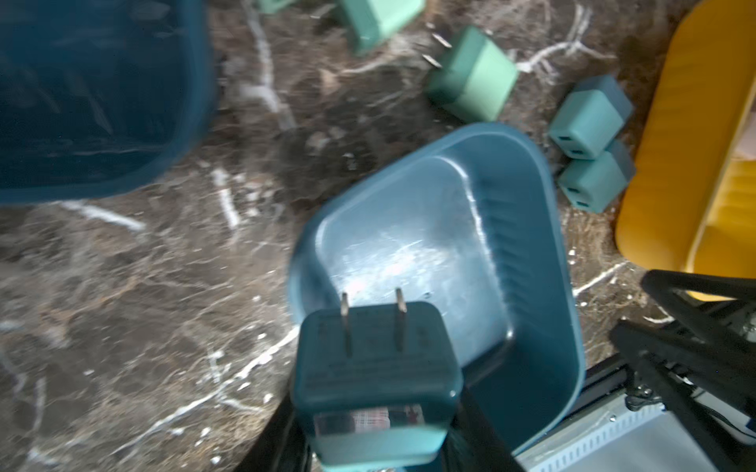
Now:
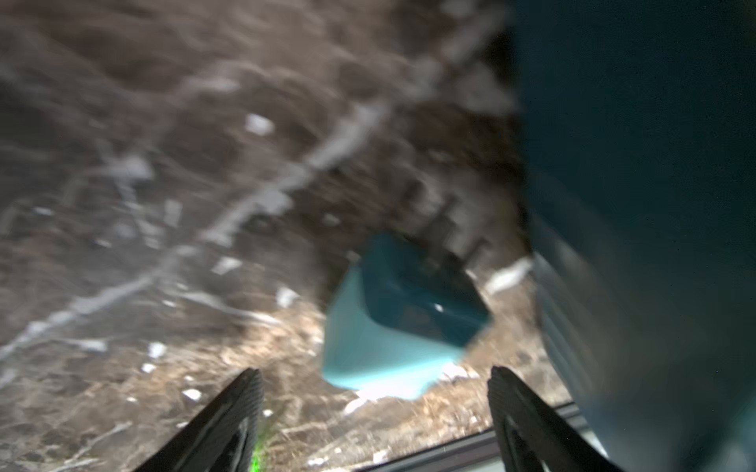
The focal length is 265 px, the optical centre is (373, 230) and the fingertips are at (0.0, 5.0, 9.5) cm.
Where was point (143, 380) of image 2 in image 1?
[194, 451]
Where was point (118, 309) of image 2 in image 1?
[194, 411]
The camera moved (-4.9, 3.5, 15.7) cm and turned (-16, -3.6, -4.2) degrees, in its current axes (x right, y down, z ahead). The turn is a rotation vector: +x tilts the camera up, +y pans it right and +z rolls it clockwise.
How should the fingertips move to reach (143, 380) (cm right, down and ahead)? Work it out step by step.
Same point in image 1: (194, 451)
Lens distortion: small
Corrected for the turn = (194, 451) rotated by (16, 3.6, 4.2) degrees = (232, 332)
Parallax in x = 232 - 143 = 89 px
Pixels from centre = 232 - 373 = -141 px
Depth = (focal length * move right - pixels from centre * move ahead) / parallax = (265 * (-4.9) - (-141) * 15.7) / 89 = (-1298.5 - (-2213.7)) / 89 = 915.2 / 89 = 10.3 cm
Right of the camera ~ -8.9 cm
Down from the camera ~ 5.5 cm
From the fingertips = (right, down, depth) - fingertips = (-8.9, 5.5, 10.3) - (0.0, 5.0, 9.5) = (-8.9, 0.5, 0.8) cm
Between the fingers? no
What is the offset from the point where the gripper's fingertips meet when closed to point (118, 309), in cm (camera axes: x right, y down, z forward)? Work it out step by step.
Same point in image 1: (194, 411)
Lens distortion: small
Corrected for the turn = (194, 411) rotated by (16, 3.6, 4.2) degrees = (229, 303)
Parallax in x = 229 - 118 = 111 px
Pixels from centre = 229 - 373 = -144 px
Depth = (focal length * move right - pixels from centre * move ahead) / parallax = (265 * (-4.9) - (-144) * 15.7) / 111 = (-1298.5 - (-2260.8)) / 111 = 962.3 / 111 = 8.7 cm
Right of the camera ~ -8.3 cm
Down from the camera ~ 2.4 cm
From the fingertips = (right, down, depth) - fingertips = (-8.3, 2.4, 8.7) - (0.0, 5.0, 9.5) = (-8.3, -2.6, -0.8) cm
Between the fingers? no
